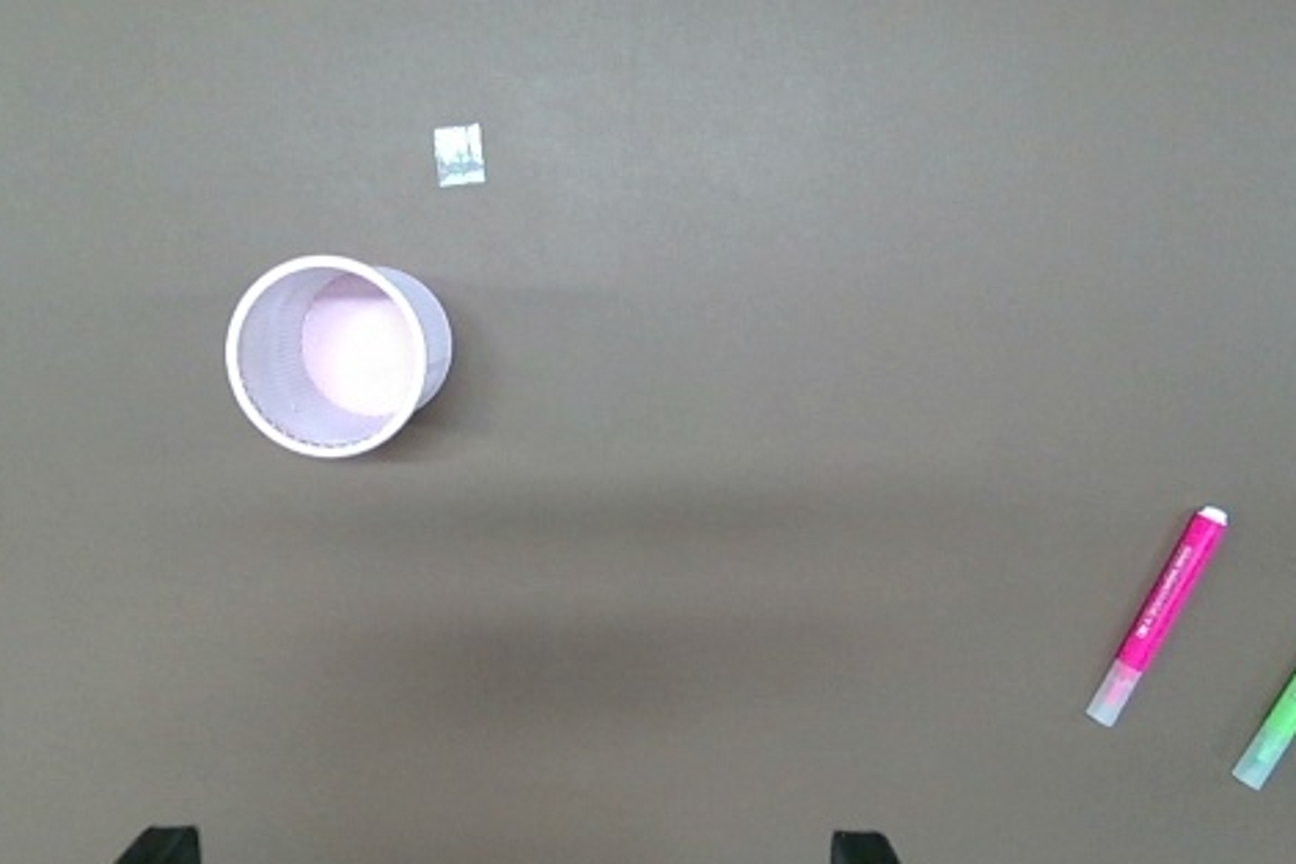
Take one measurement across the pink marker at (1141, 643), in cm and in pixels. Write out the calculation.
True size ≈ 13.2 cm
Edges: (1098, 722), (1217, 510)
Size in the image = √((1217 − 1098)² + (722 − 510)²) = 243 px
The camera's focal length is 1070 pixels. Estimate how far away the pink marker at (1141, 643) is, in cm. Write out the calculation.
Distance from the camera = focal length × true size / size in the image = 1070 × 13.2 / 243 = 58.1 cm
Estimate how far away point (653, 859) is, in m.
0.615
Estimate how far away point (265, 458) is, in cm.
58.3
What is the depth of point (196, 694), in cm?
60.6
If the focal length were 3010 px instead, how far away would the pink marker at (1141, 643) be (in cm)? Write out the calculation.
Distance from the camera = focal length × true size / size in the image = 3010 × 13.2 / 243 = 163.5 cm
